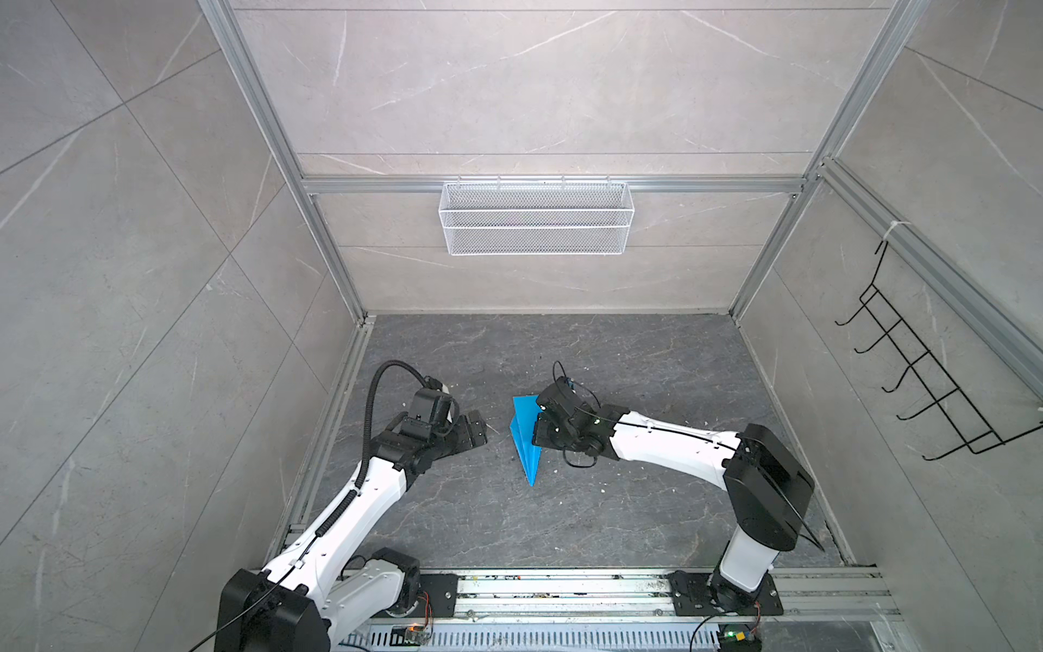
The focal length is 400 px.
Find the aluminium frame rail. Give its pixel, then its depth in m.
(291, 528), 0.853 m
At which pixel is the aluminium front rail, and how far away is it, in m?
(848, 594), 0.765 m
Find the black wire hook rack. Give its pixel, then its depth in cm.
(874, 328), 77.3 cm
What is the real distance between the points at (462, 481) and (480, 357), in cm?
35.9
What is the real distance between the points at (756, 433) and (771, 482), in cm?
6.5
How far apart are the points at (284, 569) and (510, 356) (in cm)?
76.8
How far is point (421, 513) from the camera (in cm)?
85.2
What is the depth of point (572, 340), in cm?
116.6
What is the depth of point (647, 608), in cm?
74.2
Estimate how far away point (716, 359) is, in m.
1.126
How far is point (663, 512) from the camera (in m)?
0.854
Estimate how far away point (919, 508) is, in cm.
69.5
